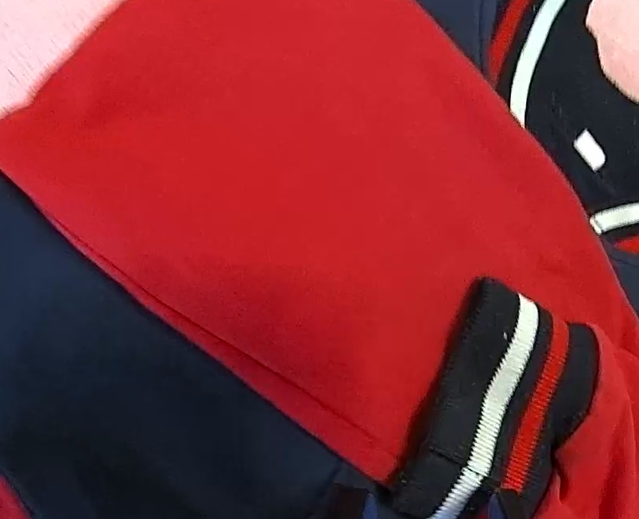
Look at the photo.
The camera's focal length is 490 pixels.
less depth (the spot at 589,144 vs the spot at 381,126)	the spot at 381,126
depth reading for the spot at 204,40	12 centimeters
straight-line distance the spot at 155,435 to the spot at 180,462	1 centimeter
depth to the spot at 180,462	10 centimeters
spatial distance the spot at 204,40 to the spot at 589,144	13 centimeters
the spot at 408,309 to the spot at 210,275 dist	5 centimeters
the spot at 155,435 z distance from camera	10 centimeters
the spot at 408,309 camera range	12 centimeters
